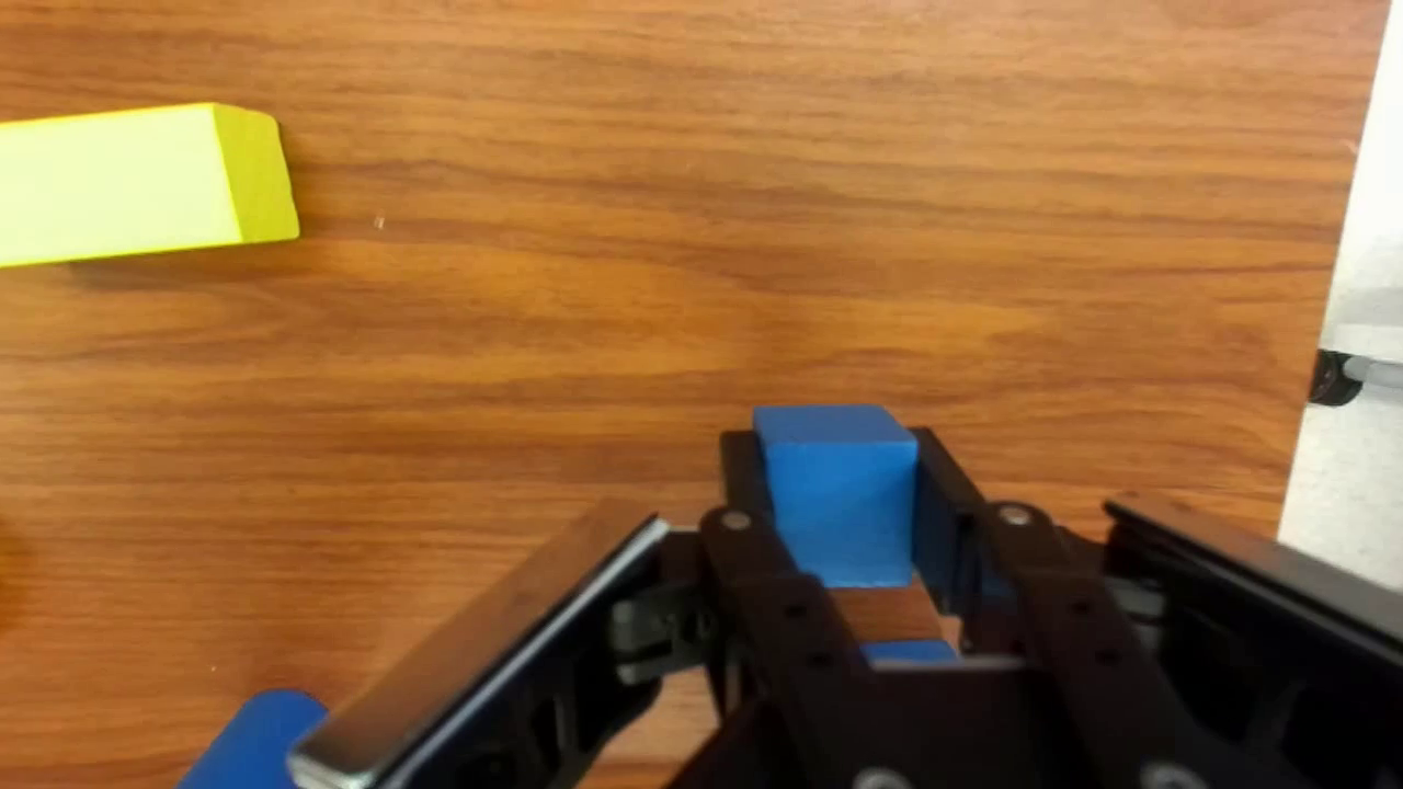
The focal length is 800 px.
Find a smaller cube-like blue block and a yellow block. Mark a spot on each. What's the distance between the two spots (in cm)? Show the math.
Smaller cube-like blue block: pixel (840, 450), depth ≈ 15.4 cm
Yellow block: pixel (158, 179), depth ≈ 16.7 cm
Gap across the image ≈ 15.0 cm
Depth gap = 16.7 - 15.4 = 1.3 cm
Straight-line distance = √(gap across the image² + depth gap²) = √(15.0² + 1.3²) = 15.1 cm
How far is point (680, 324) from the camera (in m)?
0.207
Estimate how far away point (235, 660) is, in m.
0.230
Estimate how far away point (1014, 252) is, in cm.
20.3
